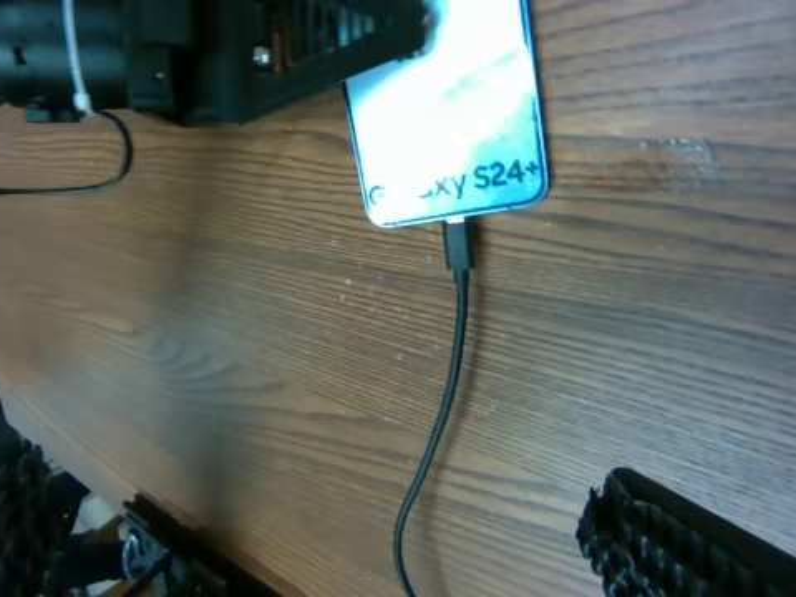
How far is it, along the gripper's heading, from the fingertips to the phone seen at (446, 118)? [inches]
6.2 in.

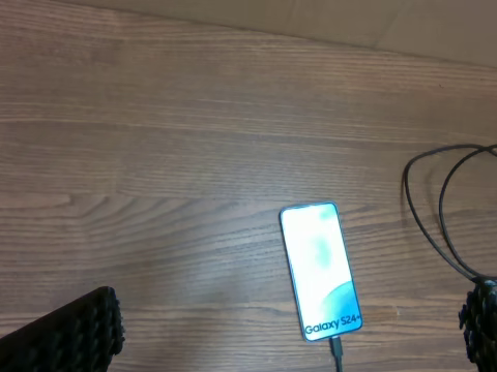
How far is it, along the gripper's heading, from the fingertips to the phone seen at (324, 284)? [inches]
9.4 in.

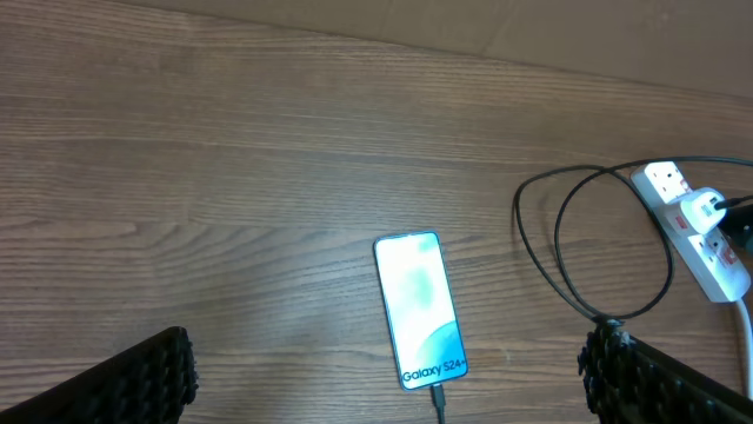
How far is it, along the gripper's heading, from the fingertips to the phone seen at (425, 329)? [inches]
9.3 in.

